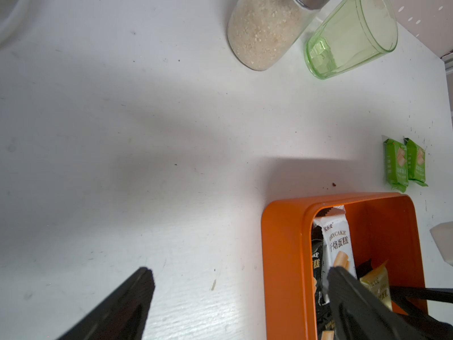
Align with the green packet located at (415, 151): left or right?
Right.
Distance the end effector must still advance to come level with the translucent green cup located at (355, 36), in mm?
Approx. 164 millimetres.
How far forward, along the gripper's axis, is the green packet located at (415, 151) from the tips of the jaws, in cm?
Approx. 26.3 centimetres.
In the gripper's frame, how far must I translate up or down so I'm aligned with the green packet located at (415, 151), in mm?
Down 48 millimetres.
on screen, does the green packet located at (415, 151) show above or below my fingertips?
Above.
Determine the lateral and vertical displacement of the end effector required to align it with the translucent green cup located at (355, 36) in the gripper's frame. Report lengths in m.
Right 0.115 metres, up 0.111 metres.
